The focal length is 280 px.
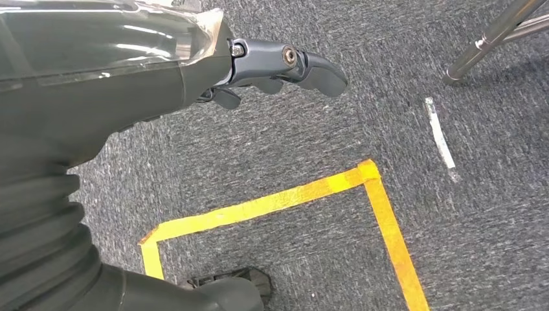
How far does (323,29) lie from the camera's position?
20.16 inches

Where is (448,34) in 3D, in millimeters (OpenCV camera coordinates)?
(313, -224, 499)

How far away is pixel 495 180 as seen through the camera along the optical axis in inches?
17.34

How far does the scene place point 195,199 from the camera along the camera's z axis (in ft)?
1.578

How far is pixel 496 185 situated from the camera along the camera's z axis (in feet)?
1.440

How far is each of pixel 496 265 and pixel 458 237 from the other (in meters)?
0.064

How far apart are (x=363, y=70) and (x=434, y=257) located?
0.328 m

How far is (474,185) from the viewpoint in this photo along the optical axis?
44.1cm

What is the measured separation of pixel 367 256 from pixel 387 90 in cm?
28.1

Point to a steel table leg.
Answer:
[491,35]

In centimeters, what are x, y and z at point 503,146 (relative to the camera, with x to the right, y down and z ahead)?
(37.2, -1.9, 45.1)

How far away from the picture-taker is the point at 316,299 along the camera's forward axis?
0.433 metres

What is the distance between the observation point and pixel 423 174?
45.2 cm

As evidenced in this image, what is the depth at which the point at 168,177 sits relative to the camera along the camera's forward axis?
492 millimetres

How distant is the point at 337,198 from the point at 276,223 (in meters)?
0.111

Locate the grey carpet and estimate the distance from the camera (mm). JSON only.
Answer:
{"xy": [291, 143], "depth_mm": 489}
